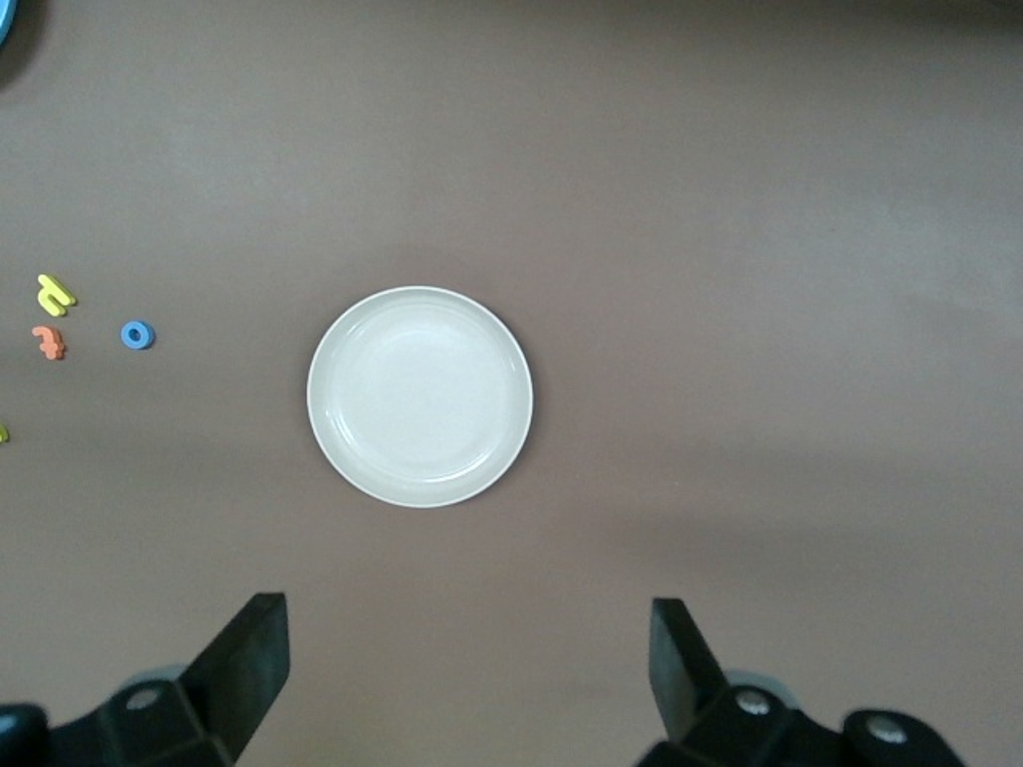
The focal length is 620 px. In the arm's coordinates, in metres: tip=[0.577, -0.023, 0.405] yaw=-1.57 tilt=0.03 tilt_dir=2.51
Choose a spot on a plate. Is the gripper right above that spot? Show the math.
Plate: pixel (421, 384)
Spot straight below the gripper: (506, 392)
Offset right in the picture ≈ -0.077 m
Offset up in the picture ≈ 0.007 m
Picture right, in the arm's axes = (cos(yaw), sin(yaw)) = (cos(-1.57), sin(-1.57)) = (0.001, -1.000)
Picture up, in the arm's axes = (-sin(yaw), cos(yaw)) = (1.000, 0.001)
Move = offset right × picture right + offset up × picture up = -0.077 × (0.001, -1.000) + 0.007 × (1.000, 0.001) = (0.007, 0.077) m
Goal = tip + move = (0.577, -0.023) + (0.007, 0.077) = (0.584, 0.054) m
Distance to move = √(0.007² + 0.077²) = 0.077 m
Lined up (within 0.02 m)? 0.077 ≥ 0.02, so no
